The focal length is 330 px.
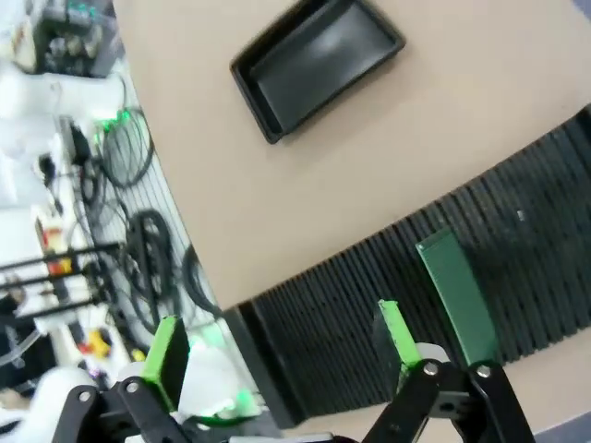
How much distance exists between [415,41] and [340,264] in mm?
253

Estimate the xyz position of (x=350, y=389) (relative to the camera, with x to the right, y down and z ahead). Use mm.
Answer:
(62, 186, 356)

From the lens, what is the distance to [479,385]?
8.1 cm

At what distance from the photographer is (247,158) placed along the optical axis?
42.8 cm

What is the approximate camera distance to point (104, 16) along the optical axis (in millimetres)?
2040

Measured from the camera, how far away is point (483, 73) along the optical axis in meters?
0.267

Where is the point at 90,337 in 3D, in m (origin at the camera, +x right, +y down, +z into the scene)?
(-0.641, 0.336, 0.862)

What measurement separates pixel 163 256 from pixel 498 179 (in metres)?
0.703

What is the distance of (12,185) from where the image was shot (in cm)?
81.3

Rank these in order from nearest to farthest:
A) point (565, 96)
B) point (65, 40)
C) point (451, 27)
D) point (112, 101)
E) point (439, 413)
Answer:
point (439, 413) → point (565, 96) → point (451, 27) → point (112, 101) → point (65, 40)

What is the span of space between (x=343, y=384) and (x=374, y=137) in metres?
0.280

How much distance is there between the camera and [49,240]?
1058 mm

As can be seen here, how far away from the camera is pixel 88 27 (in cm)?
200.3

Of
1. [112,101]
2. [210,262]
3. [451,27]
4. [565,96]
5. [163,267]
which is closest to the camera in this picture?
[565,96]

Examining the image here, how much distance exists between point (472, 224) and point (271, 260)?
24.4 centimetres

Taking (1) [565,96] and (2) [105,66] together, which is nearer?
(1) [565,96]

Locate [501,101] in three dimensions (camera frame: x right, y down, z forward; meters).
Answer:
(0.196, -0.121, 0.262)

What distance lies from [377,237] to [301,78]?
207 millimetres

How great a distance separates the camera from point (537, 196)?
239 mm

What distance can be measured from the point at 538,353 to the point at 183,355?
12.88 inches

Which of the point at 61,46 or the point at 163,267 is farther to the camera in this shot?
the point at 61,46

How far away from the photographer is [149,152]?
2.537 ft

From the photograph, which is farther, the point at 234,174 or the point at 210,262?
the point at 210,262
